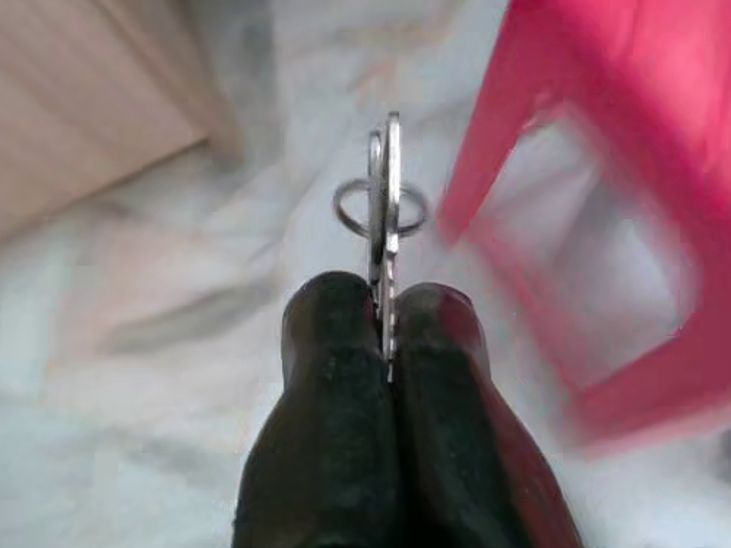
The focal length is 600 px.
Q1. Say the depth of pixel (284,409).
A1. Somewhere near 66 millimetres.

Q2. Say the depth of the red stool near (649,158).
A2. Somewhere near 278 millimetres.

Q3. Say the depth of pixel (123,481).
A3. Somewhere near 740 millimetres.

